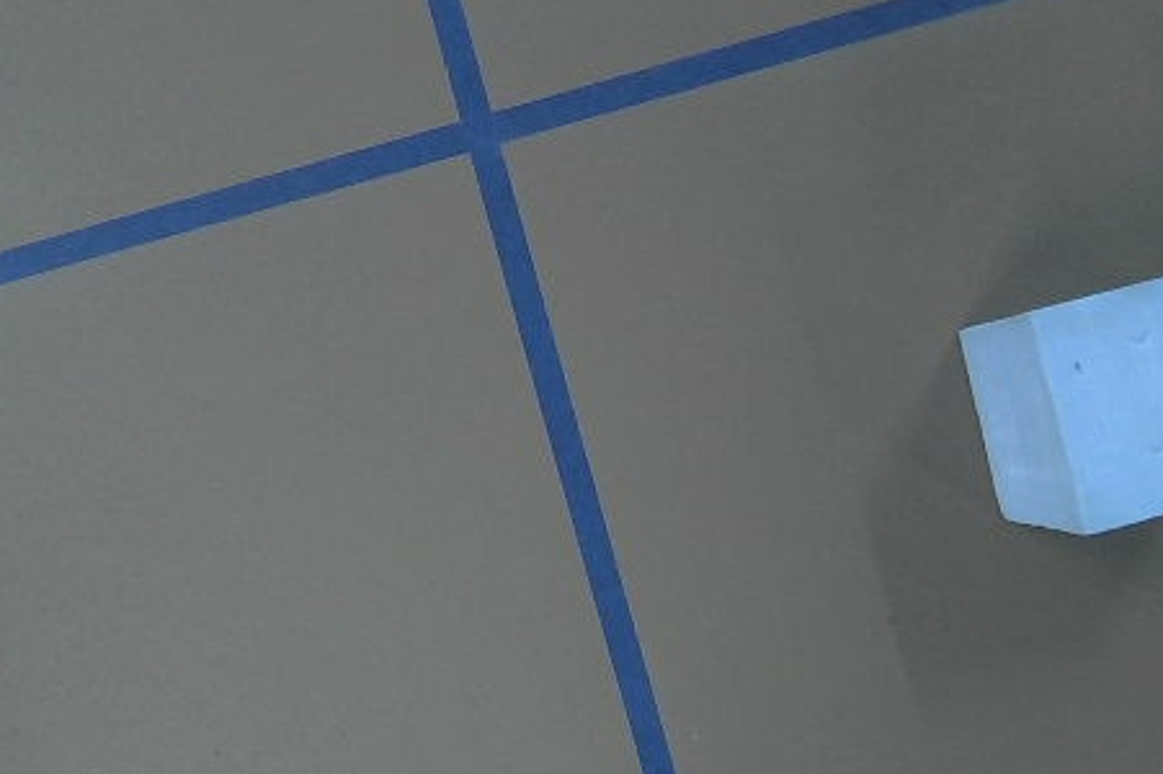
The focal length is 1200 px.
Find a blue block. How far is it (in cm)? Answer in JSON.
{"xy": [1128, 406], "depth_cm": 31.7}
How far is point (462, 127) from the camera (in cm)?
37.6
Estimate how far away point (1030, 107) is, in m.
0.375
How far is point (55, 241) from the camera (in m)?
0.378
